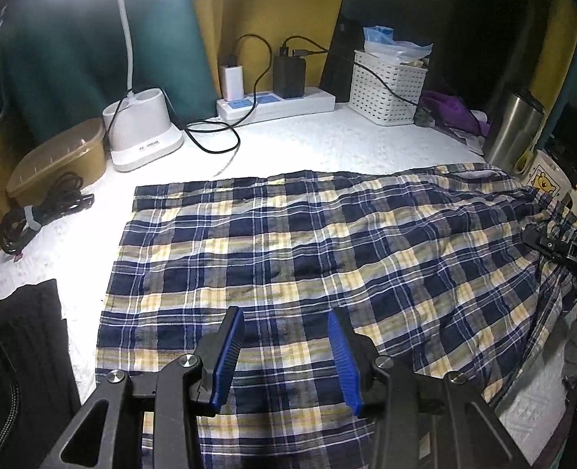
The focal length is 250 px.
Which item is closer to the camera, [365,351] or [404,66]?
[365,351]

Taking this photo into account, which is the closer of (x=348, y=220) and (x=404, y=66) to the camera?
(x=348, y=220)

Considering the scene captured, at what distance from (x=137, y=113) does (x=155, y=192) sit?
14.5cm

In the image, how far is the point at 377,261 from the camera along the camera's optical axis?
0.562ft

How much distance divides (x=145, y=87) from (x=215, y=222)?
0.832 feet

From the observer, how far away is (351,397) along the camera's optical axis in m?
0.066

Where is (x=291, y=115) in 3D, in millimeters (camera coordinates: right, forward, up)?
(5, 358, 188)

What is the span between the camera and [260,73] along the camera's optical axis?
0.336 meters

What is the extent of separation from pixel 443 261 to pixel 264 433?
0.176 m

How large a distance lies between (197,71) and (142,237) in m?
0.241

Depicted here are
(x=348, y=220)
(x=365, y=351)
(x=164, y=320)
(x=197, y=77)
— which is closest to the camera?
(x=365, y=351)

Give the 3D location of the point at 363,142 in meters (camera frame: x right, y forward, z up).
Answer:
(0.104, 0.319, 0.129)

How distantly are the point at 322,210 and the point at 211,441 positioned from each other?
18.5cm

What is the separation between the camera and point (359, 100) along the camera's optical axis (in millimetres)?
376

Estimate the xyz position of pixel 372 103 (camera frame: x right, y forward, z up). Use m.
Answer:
(0.138, 0.354, 0.220)

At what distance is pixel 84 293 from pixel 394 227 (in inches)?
10.52

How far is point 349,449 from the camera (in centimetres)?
9.5

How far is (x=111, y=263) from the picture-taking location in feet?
0.573

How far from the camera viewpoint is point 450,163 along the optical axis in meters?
0.311

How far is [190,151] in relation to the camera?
0.947 ft

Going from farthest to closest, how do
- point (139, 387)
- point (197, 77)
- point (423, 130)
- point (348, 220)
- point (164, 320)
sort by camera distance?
point (423, 130) > point (197, 77) > point (348, 220) > point (164, 320) > point (139, 387)

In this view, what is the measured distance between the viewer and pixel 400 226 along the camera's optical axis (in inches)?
7.48

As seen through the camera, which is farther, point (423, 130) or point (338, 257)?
point (423, 130)
